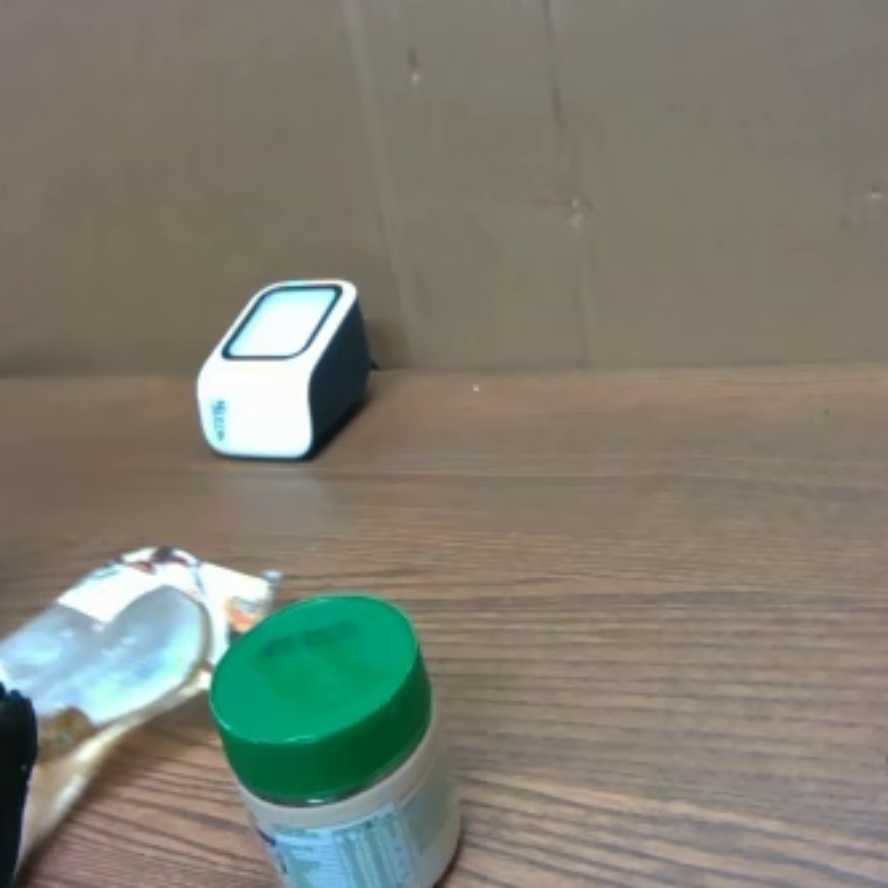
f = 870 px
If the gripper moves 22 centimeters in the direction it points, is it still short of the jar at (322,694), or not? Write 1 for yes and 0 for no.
0
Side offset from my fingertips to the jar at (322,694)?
Left by 4.7 centimeters
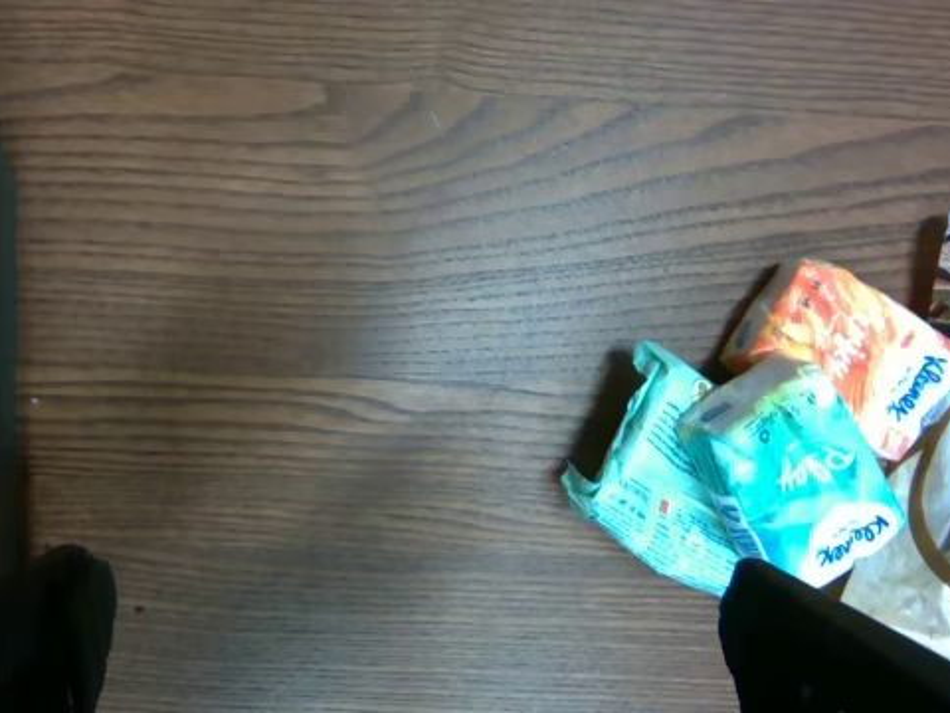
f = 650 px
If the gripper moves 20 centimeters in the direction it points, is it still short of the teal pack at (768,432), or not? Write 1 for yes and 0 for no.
0
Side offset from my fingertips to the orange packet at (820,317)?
Right by 16.1 centimeters
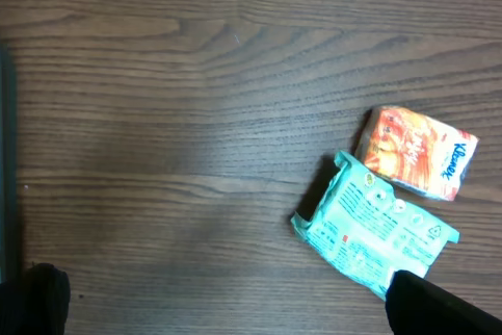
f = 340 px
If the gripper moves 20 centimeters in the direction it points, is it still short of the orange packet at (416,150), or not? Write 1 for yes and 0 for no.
0
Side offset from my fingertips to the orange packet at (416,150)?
Right by 14.3 centimeters
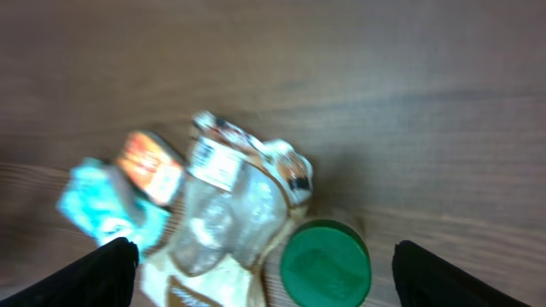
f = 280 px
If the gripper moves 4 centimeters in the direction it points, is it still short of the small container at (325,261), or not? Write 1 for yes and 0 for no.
1
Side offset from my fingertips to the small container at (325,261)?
Right by 3.9 centimeters
